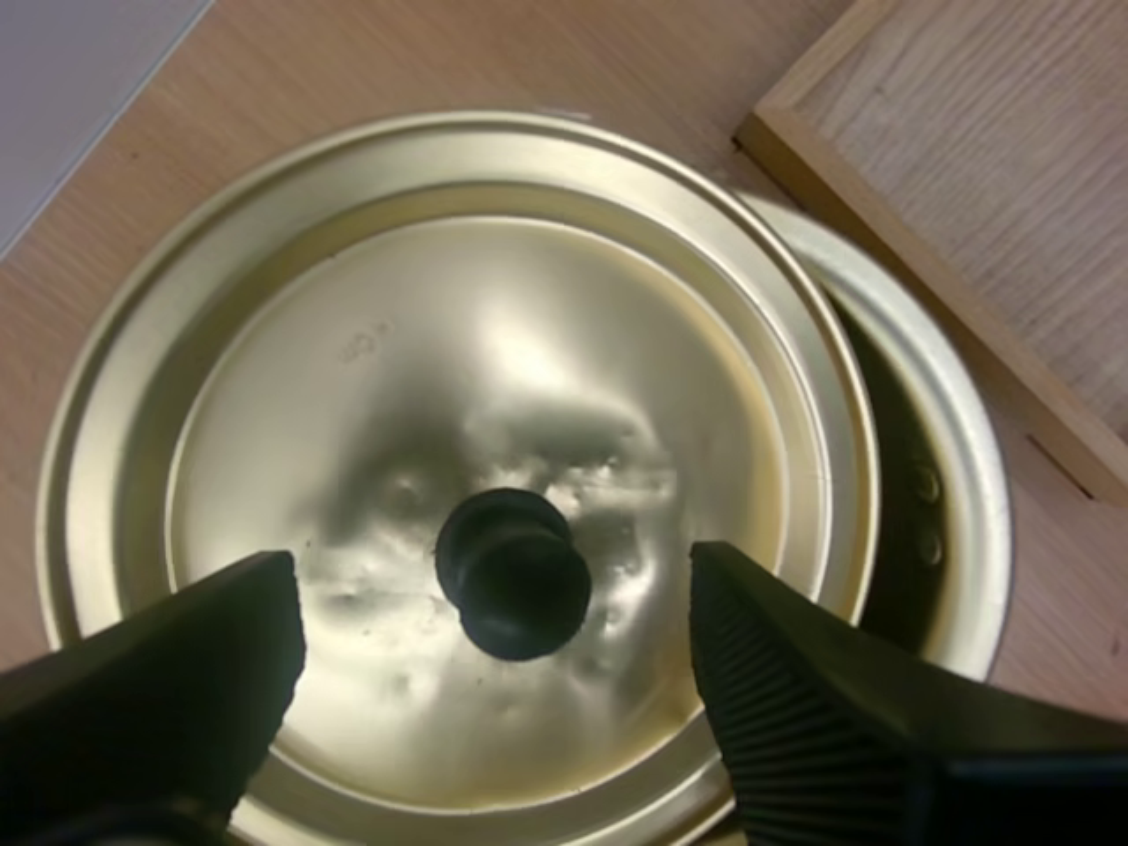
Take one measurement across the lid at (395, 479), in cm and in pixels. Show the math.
Actual span ≈ 15.7 cm
Opposite edges: (44, 479), (876, 479)
Apparent span = 876 − 44 = 832 px
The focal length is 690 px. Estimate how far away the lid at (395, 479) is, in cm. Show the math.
Depth = focal length × actual span ÷ apparent span = 690 × 15.7 ÷ 832 = 13.0 cm
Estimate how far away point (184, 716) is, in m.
0.09
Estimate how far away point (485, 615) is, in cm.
11.8
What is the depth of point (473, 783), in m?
0.14
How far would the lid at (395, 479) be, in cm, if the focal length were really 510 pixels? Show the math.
Depth = focal length × actual span ÷ apparent span = 510 × 15.7 ÷ 832 = 9.6 cm
